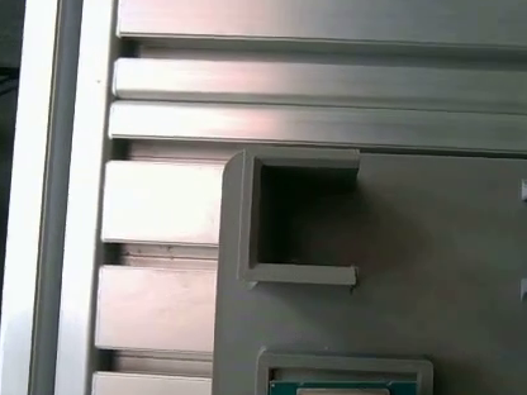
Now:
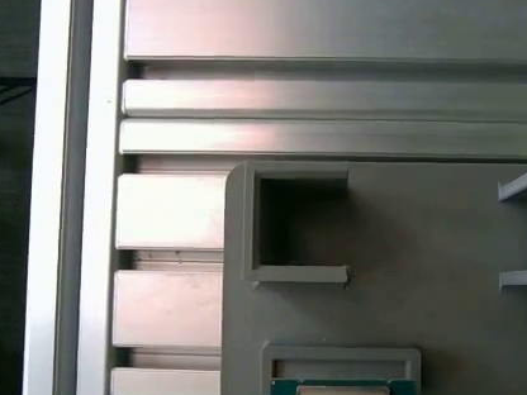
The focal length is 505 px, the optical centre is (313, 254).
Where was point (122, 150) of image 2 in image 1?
[111, 134]
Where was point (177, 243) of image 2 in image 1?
[169, 238]
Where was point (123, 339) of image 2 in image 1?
[106, 341]
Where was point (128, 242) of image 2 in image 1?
[115, 235]
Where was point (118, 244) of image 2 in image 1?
[104, 237]
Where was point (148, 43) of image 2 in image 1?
[143, 19]
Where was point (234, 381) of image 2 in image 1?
[227, 390]
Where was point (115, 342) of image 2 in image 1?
[98, 343]
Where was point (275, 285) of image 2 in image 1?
[274, 286]
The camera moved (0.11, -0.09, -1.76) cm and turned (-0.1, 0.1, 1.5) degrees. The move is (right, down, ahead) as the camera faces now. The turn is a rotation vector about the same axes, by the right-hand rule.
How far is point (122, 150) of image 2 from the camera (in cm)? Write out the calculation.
Same point in image 1: (111, 134)
Lens distortion: small
Corrected for the turn = (111, 134) rotated by (0.1, -0.1, -1.5) degrees = (107, 138)
Disparity in x = 107 - 122 = -15 px
Pixels from centre = 107 - 313 = -206 px
Depth = (focal length × move right - pixels from centre × move ahead) / disparity = (505 × 0.11 - (-206) × (-1.76)) / (-15) = (55.55 - 362.56) / (-15) = -307.01 / (-15) = 20.5 cm
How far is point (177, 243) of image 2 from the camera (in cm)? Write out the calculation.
Same point in image 1: (169, 238)
Lens distortion: small
Corrected for the turn = (169, 238) rotated by (0.1, -0.1, -1.5) degrees = (168, 241)
Disparity in x = 168 - 177 = -9 px, too small to triangulate
Depth by eye ≈ 20.6 cm
